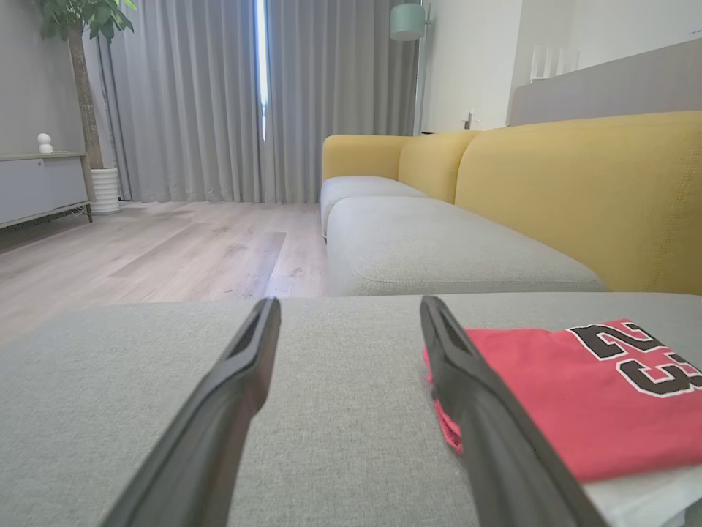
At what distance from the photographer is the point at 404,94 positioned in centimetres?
353.4

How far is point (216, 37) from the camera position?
3.248 meters

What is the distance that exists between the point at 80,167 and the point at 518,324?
3.031 m

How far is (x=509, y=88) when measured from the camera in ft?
5.928

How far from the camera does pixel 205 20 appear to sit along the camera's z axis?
10.503 feet

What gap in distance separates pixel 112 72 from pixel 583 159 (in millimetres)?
3936

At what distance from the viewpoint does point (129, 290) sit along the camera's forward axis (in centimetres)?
142.7

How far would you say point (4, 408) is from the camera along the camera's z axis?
266 mm

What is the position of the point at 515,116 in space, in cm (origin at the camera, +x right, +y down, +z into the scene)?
(81.0, -72.5, 177.0)

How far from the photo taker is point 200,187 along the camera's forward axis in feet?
11.899

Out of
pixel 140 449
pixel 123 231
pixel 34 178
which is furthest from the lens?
pixel 123 231

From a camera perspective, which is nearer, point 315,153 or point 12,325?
point 12,325

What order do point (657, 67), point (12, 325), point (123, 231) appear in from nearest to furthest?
point (657, 67), point (12, 325), point (123, 231)

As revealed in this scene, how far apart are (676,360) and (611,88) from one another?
1258 millimetres

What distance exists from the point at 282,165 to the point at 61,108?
5.979 ft

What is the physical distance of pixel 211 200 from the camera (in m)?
3.666

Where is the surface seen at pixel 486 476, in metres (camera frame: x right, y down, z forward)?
(0.025, 0.039, 0.063)

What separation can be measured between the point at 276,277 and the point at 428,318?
5.137ft

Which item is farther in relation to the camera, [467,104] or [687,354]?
[467,104]

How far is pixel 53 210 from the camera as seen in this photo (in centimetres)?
218.3

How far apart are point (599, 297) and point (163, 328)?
0.588m

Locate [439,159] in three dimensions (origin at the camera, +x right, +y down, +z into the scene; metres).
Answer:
(0.467, -0.545, 1.902)

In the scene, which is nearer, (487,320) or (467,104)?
(487,320)
